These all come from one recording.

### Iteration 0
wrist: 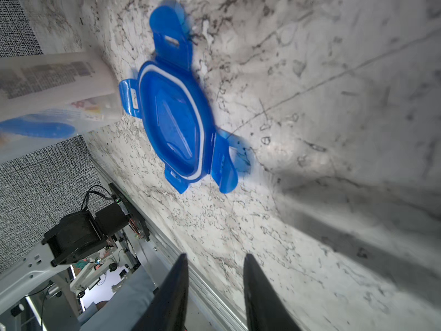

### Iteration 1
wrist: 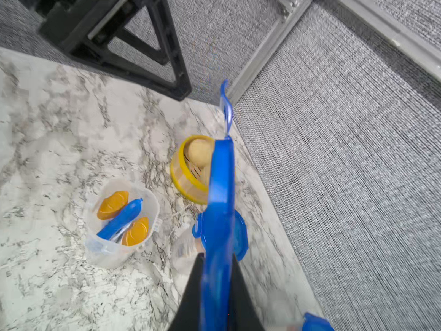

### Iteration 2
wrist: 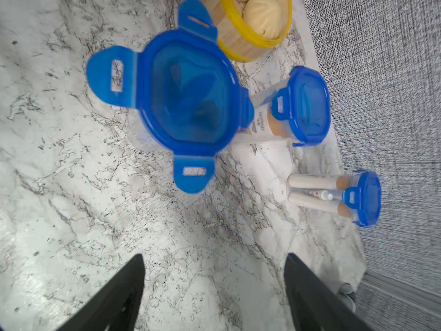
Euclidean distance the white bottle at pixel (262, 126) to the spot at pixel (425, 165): 46.0 cm
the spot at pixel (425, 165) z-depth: 43.7 cm
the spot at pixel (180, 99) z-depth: 12.9 cm
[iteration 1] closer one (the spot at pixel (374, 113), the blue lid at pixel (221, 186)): The blue lid at pixel (221, 186)
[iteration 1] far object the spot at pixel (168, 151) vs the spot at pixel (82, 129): The spot at pixel (168, 151)
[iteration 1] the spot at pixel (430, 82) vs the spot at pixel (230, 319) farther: The spot at pixel (430, 82)
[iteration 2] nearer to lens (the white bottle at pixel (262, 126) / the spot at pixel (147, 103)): The spot at pixel (147, 103)
